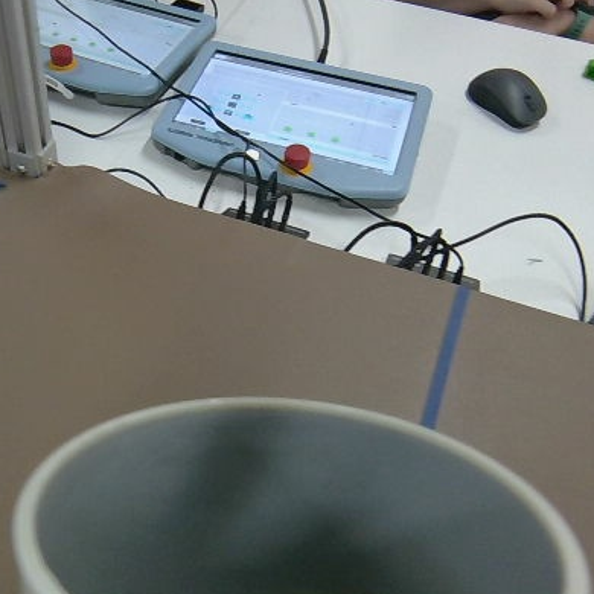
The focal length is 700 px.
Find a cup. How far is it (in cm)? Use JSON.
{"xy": [227, 549], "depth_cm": 14.1}
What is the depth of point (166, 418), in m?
0.128
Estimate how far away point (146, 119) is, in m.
0.863
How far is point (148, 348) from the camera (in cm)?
51.5
